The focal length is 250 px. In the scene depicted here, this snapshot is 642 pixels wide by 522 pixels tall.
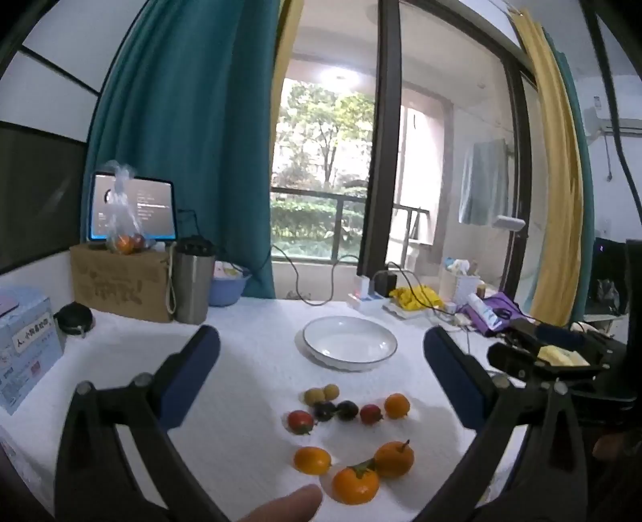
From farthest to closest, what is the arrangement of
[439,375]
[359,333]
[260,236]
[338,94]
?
[338,94] > [260,236] > [359,333] > [439,375]

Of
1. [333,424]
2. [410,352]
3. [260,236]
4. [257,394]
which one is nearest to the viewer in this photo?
[333,424]

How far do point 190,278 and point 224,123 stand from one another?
0.408 metres

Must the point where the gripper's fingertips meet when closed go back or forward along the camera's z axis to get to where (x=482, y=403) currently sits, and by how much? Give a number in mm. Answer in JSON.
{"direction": "back", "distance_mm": 74}

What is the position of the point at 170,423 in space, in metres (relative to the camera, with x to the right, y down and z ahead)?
(-0.050, 0.055, 0.057)

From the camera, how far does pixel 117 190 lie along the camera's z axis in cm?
38.0

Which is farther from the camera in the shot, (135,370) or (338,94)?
(338,94)

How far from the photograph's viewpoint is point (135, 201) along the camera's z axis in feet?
1.468

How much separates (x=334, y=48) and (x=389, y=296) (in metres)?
0.925

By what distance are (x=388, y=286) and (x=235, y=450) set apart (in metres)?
0.579

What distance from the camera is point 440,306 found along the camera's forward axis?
0.631 m

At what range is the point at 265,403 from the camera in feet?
0.910

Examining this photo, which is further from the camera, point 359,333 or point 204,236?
point 204,236

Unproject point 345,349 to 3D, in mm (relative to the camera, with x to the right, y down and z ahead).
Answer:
(48, 168, 432)

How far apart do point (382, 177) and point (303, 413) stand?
0.669 metres

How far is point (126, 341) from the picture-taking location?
0.315 meters

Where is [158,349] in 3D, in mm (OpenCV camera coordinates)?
(-270, 151, 329)

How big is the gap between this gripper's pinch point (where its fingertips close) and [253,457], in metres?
0.195

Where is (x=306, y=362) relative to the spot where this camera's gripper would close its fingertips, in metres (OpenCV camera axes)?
(-0.021, 0.139, 0.257)

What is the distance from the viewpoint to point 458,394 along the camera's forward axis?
7.1 cm

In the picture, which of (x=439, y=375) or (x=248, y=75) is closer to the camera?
(x=439, y=375)

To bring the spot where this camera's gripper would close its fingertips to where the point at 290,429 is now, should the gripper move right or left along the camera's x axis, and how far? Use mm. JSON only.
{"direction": "left", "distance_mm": 34}

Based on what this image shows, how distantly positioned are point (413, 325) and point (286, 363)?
350 millimetres

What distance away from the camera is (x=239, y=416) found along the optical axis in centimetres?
24.6

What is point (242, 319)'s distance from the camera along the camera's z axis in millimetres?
508

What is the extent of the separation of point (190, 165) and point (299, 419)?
630 mm

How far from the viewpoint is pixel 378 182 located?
71.3cm
